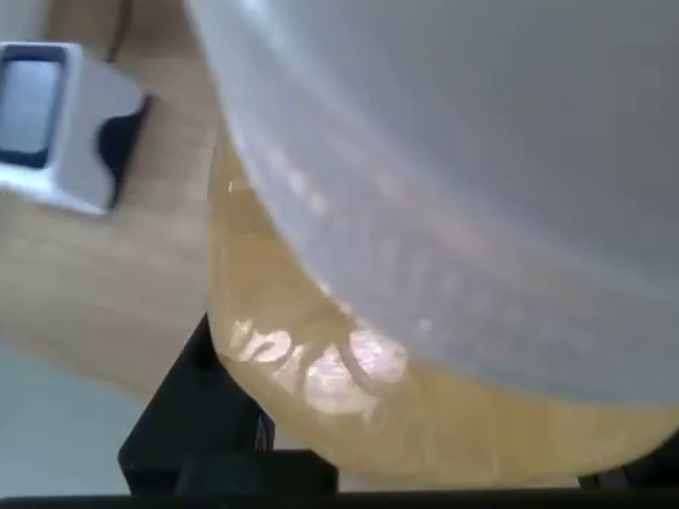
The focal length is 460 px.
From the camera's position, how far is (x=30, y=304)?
40.2 centimetres

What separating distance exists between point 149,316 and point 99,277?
0.065 m

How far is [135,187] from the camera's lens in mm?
390

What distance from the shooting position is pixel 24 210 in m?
0.437

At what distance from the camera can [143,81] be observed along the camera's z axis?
0.418 m

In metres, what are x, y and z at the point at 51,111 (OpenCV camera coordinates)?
(-0.215, -0.108, 0.357)

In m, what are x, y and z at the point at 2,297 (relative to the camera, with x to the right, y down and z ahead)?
(-0.293, 0.037, 0.418)

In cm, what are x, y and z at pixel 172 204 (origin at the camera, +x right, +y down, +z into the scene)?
(-13.0, -3.9, 36.9)

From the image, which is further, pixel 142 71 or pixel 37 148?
pixel 142 71

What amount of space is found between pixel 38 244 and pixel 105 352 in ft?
0.438

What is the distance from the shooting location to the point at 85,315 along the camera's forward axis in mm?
375

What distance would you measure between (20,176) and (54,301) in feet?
0.339

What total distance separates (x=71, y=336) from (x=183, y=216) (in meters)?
0.131

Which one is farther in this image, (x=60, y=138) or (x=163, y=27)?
(x=163, y=27)

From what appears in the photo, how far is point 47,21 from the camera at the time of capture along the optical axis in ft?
1.464

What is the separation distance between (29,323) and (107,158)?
15.6cm

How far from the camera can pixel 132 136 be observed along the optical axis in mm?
384

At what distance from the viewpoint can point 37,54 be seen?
358 millimetres

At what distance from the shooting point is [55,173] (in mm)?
342

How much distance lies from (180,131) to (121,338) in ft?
0.557
